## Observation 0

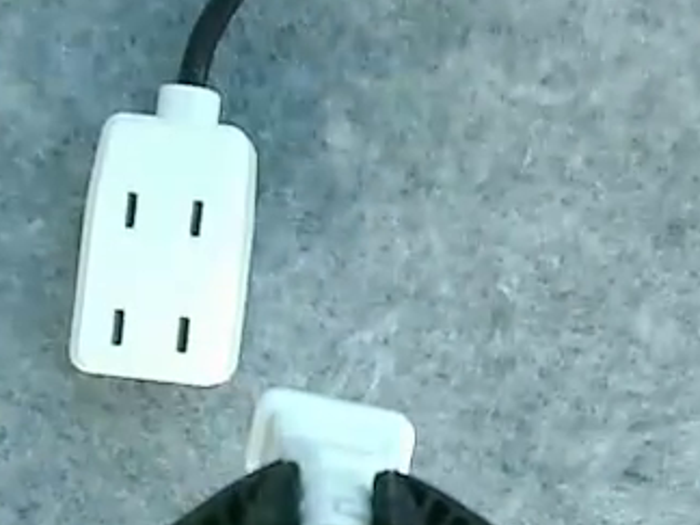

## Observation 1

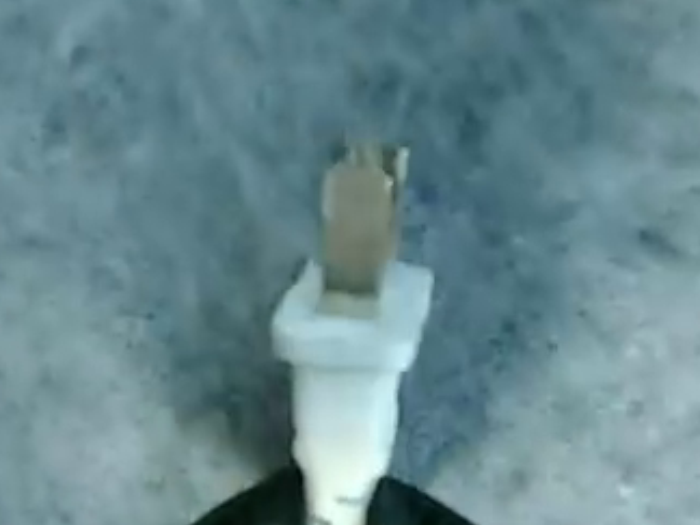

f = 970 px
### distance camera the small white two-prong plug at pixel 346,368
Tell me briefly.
It's roughly 107 millimetres from the lens.

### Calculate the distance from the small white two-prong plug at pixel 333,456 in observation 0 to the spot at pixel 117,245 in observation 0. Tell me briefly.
That's roughly 72 millimetres.

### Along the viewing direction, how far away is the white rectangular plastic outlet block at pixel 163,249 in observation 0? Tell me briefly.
I'd estimate 189 millimetres.

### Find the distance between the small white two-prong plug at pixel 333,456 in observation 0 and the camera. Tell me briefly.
Looks like 139 millimetres.

